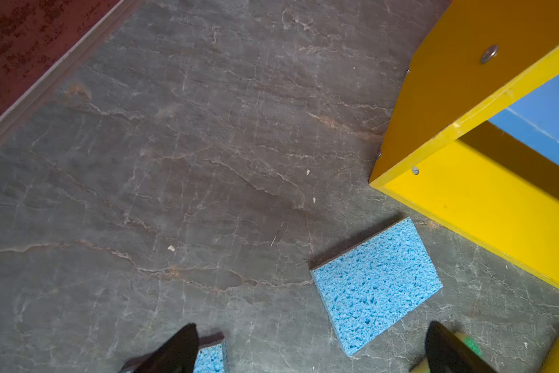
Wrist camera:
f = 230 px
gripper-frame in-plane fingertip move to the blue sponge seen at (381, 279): right: 6.8 cm, down: 7.4 cm
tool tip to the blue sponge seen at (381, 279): 14.7 cm
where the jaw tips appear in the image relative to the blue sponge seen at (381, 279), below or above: below
